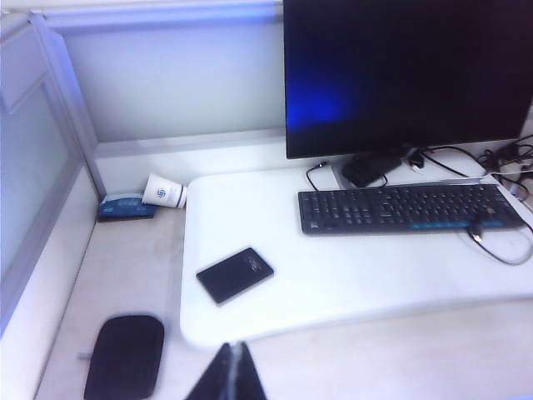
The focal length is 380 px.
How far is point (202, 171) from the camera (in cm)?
94.9
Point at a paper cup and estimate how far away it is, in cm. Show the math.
Pixel: (165, 191)
Endpoints: (145, 187), (185, 195)
Apparent size = √((185 - 145)² + (195 - 187)²) = 41 px
Physical size ≈ 9.2 cm
Distance = focal length · physical size / apparent size = 380 · 9.2 / 41 = 85.3 cm
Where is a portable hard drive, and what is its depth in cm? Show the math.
Pixel: (235, 275)
Endpoints: (205, 290), (264, 260)
Apparent size = √((264 - 205)² + (290 - 260)²) = 66 px
Physical size ≈ 11.8 cm
Distance = focal length · physical size / apparent size = 380 · 11.8 / 66 = 67.9 cm
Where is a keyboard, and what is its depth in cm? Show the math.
Pixel: (407, 208)
Endpoints: (299, 212), (510, 204)
Apparent size = √((510 - 299)² + (212 - 204)²) = 211 px
Physical size ≈ 44.0 cm
Distance = focal length · physical size / apparent size = 380 · 44.0 / 211 = 79.2 cm
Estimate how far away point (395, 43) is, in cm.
71.4
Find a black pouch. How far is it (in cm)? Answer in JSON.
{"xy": [125, 357], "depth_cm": 60.1}
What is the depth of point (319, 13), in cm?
67.3
